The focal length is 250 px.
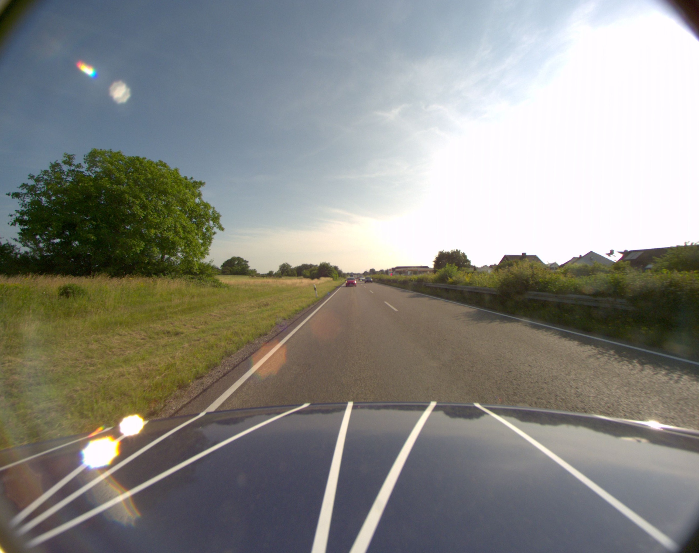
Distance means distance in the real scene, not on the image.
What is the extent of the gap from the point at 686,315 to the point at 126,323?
1467cm

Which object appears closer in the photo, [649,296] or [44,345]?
[649,296]

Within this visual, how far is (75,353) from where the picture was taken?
5572 millimetres

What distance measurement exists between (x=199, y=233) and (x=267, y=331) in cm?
2256

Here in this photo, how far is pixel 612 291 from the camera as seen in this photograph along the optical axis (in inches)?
253

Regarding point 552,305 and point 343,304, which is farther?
point 343,304

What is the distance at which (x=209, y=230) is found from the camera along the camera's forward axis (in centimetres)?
2327

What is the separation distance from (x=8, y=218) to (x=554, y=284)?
28659 millimetres

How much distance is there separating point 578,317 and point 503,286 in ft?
10.7

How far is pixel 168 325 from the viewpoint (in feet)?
28.2

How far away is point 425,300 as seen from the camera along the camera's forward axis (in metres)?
15.3

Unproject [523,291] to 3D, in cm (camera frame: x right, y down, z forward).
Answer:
(670, 48, 954)

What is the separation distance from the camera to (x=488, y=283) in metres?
13.3

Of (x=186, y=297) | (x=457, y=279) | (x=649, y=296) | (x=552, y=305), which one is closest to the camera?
(x=649, y=296)

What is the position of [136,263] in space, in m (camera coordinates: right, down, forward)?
(-17.07, -1.28, 19.50)

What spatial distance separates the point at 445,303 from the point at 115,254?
22.2 metres

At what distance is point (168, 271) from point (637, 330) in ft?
86.0

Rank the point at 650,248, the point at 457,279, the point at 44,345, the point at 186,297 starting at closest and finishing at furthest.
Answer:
the point at 44,345 → the point at 186,297 → the point at 457,279 → the point at 650,248

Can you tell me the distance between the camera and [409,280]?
28.5m

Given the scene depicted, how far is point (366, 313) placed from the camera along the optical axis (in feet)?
36.2

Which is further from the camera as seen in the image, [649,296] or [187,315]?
[187,315]

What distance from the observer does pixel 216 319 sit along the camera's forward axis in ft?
34.3

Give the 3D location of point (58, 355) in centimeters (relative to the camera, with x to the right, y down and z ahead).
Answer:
(-655, 170, 550)
